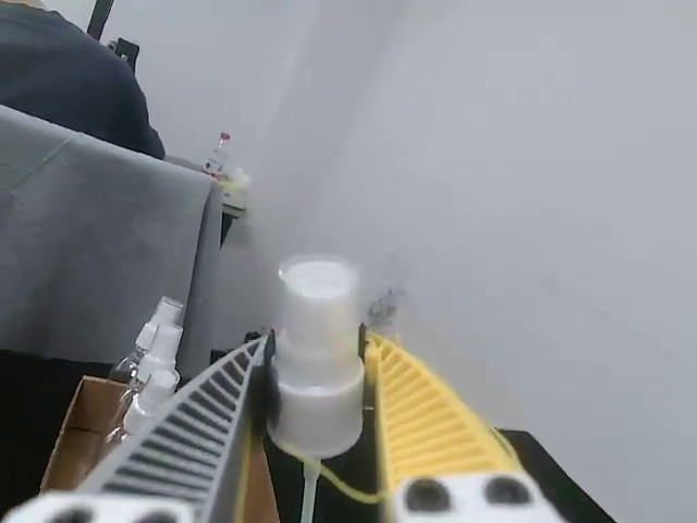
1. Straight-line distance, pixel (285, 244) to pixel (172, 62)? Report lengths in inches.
40.8
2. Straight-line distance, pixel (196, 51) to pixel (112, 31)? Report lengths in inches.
14.0
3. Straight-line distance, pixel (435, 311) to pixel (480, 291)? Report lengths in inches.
5.5
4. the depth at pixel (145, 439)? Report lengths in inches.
3.6
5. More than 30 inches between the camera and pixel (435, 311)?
yes
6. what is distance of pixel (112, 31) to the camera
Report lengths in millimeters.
2162
